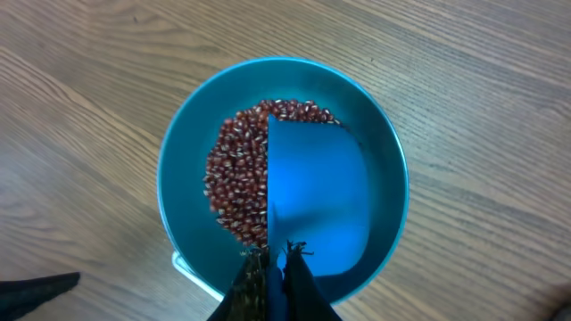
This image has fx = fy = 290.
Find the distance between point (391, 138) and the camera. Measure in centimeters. about 17 cm
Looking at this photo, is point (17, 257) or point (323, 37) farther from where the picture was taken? point (17, 257)
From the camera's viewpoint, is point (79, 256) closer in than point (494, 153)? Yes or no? no
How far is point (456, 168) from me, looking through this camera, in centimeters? about 26 cm
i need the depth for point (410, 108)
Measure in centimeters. about 26 cm
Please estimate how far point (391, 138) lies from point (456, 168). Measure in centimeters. about 12 cm
